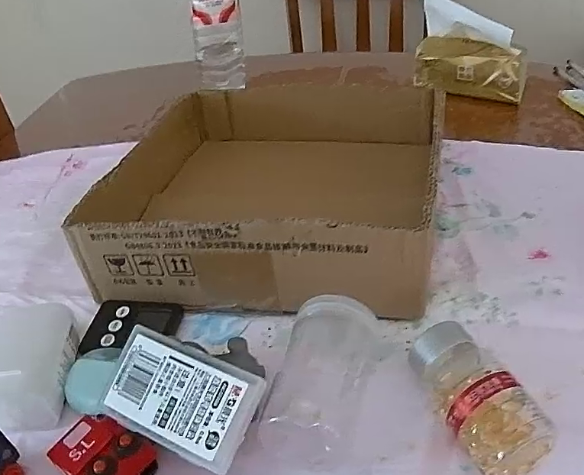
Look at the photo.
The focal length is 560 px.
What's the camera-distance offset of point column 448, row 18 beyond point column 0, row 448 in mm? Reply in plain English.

The camera's distance to point column 448, row 18 is greater than its distance to point column 0, row 448 by 355 mm.

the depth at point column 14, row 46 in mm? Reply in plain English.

Along the camera's viewing axis, point column 14, row 46 is 1578 mm out.

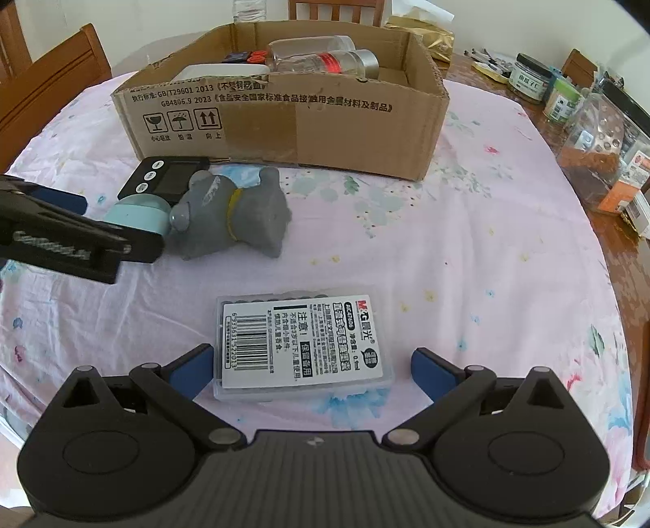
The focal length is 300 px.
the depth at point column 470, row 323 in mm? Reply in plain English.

Along the camera's viewing axis, point column 470, row 323 is 160 mm out.

